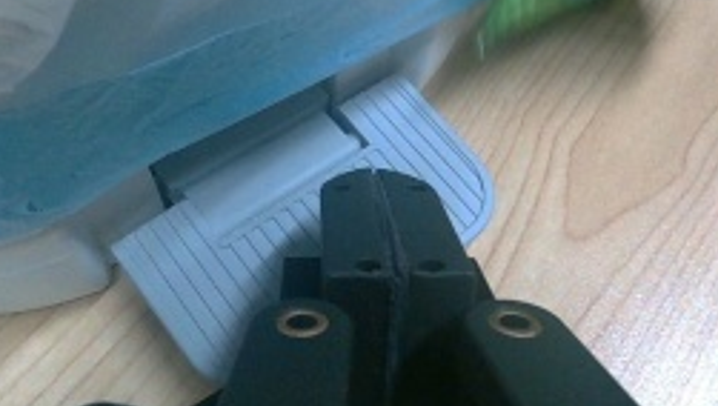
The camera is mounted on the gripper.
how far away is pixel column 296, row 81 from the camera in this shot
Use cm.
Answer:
9.2 cm
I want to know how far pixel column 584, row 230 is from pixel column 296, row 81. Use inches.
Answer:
2.9 in
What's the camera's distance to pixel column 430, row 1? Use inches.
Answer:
4.0 in
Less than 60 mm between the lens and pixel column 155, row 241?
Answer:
No
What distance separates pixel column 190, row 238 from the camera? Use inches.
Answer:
3.8 in
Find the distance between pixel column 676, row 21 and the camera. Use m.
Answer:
0.167 m
